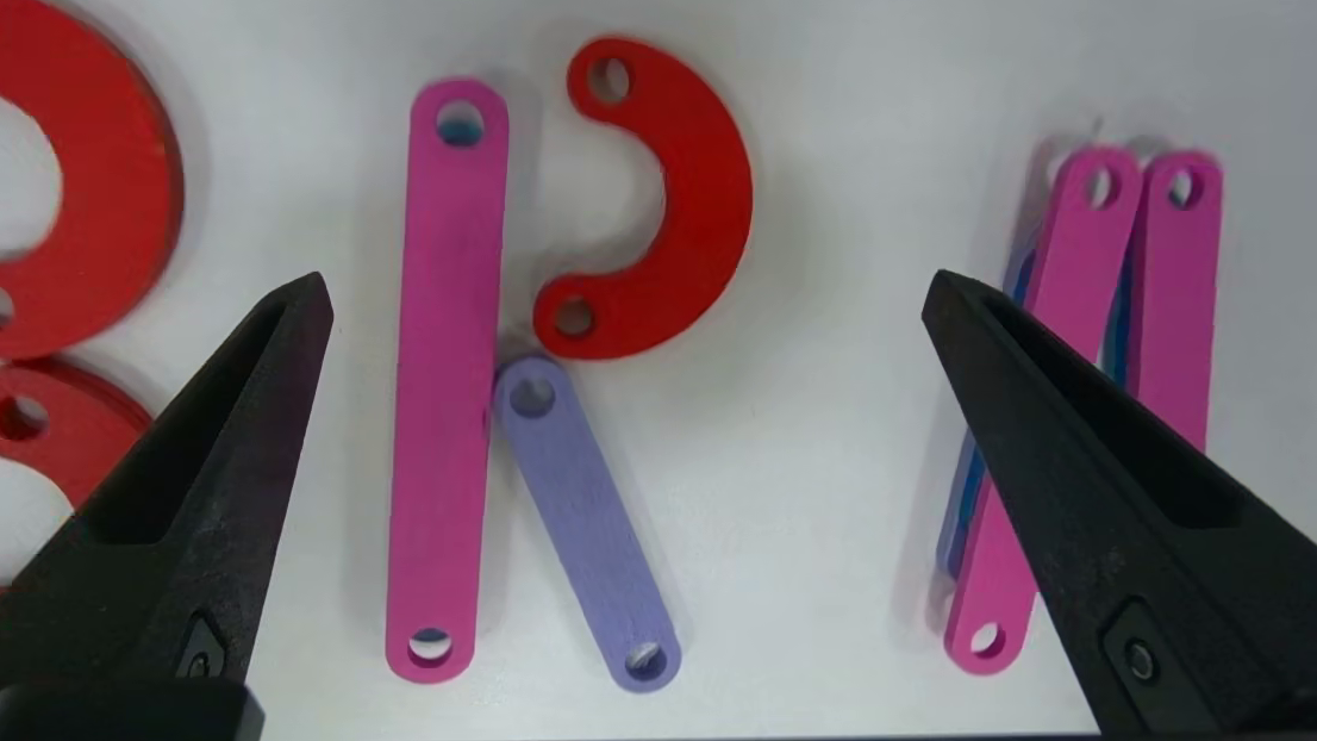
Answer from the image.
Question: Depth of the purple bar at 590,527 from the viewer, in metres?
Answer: The purple bar at 590,527 sits about 0.174 m away.

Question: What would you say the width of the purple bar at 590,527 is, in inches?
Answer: It measures about 0.7 in.

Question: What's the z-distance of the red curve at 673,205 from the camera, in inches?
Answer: Approximately 6.5 in.

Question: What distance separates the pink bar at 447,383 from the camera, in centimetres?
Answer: The depth is 15.9 cm.

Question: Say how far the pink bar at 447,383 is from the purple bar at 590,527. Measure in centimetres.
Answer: About 4.7 cm.

